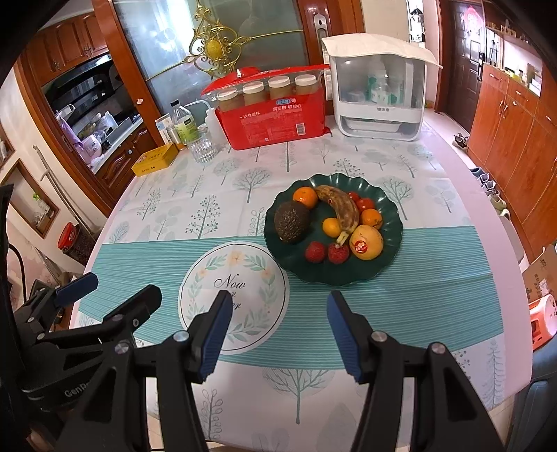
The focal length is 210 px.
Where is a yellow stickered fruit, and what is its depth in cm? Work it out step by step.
Position in the image: (366, 242)
Edges: (355, 256), (377, 230)
Size in the image = √((377 - 355)² + (256 - 230)²) = 34 px
True size ≈ 5.0 cm
Distance from the camera = focal length · true size / size in the image = 210 · 5.0 / 34 = 30.9 cm
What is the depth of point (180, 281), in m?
0.373
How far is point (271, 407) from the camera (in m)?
0.227
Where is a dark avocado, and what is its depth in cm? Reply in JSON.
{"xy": [290, 221], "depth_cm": 33.4}
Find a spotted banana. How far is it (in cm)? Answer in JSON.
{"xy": [343, 208], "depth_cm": 31.5}
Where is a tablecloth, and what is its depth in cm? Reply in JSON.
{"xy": [434, 278], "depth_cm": 27.8}
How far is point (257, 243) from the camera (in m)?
0.388
